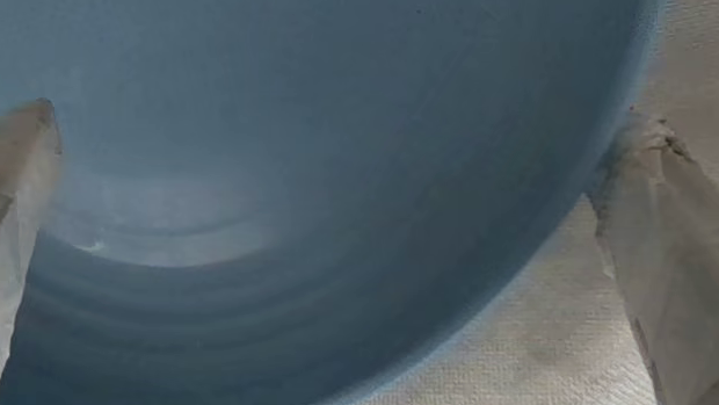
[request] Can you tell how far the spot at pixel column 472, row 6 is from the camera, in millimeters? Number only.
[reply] 138
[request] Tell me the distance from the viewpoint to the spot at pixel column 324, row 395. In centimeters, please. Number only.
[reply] 13.7
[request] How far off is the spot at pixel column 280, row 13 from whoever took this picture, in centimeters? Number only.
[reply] 14.8
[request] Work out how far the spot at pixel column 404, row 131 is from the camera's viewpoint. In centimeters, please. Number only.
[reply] 14.4
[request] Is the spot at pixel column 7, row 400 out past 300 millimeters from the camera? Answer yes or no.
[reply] no
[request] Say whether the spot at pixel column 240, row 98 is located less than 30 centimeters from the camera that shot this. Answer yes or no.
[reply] yes
